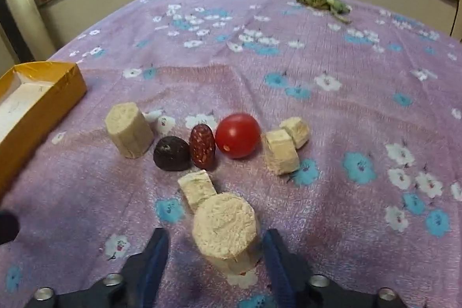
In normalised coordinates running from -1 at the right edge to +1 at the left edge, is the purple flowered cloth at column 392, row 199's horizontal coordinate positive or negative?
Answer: Negative.
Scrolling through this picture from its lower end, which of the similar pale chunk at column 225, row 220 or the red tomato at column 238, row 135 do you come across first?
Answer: The similar pale chunk.
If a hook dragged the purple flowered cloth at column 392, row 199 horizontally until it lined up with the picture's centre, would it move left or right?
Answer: Left.
